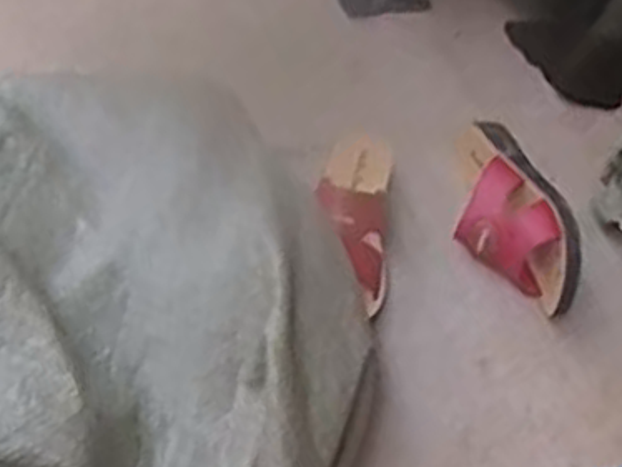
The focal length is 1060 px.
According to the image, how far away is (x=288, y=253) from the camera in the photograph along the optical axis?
824 mm

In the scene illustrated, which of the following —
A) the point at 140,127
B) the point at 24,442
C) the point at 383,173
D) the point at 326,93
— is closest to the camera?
the point at 24,442

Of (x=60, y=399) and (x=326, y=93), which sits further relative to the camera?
(x=326, y=93)

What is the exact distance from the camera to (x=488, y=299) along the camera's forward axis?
102.3cm

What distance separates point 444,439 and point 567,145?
0.417 m

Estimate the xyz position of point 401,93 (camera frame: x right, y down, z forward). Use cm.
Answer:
(10.3, -15.9, 120.5)

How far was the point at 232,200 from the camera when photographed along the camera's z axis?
2.801ft

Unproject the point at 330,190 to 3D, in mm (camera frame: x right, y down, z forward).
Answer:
(18, -42, 1016)

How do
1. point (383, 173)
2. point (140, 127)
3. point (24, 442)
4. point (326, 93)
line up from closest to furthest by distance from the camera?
1. point (24, 442)
2. point (140, 127)
3. point (383, 173)
4. point (326, 93)

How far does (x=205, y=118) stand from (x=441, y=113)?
0.373 meters

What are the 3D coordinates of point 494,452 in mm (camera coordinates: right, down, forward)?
(155, 186, 920)

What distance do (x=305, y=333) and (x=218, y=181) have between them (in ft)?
0.502

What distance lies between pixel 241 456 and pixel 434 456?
0.204 metres

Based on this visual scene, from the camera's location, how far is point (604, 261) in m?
1.062

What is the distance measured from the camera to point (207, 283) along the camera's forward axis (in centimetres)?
81.8

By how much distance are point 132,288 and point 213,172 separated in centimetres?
12.4

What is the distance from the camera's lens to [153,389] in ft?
2.617

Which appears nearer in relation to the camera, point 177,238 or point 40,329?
point 40,329

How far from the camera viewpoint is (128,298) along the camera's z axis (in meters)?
0.813

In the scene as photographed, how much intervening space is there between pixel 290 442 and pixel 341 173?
0.356 metres

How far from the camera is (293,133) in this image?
1169 mm

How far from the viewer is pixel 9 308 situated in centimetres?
73.6
